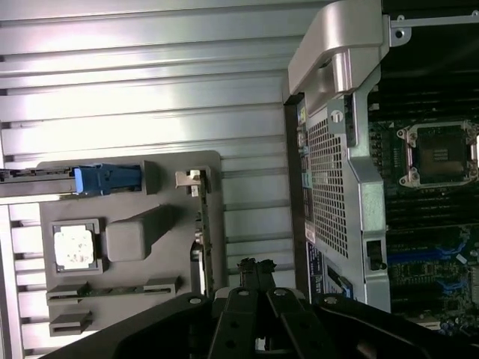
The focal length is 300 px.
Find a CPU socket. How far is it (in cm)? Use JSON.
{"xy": [441, 149], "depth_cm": 34.3}
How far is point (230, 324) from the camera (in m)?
0.084
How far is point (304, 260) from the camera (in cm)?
34.7
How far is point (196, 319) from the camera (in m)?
0.098
